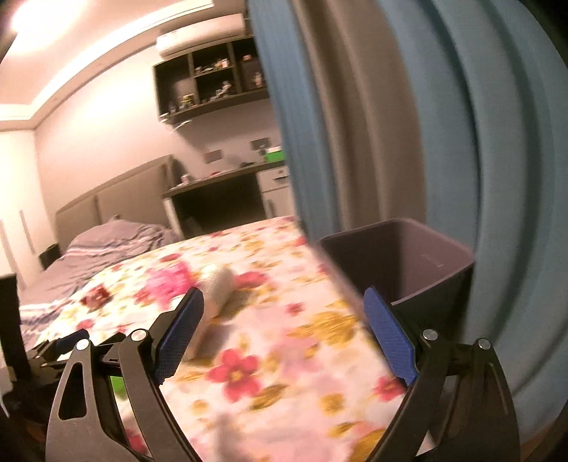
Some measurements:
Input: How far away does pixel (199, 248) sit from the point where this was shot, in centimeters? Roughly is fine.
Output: 64 centimeters
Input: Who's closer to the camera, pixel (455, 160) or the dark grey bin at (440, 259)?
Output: Pixel (455, 160)
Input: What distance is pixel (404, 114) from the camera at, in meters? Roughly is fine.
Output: 0.34 meters
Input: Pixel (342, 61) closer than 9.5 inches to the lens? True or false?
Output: False
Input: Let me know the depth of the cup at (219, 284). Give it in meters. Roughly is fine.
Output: 0.35 meters
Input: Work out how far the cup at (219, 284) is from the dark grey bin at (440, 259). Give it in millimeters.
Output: 408 millimeters
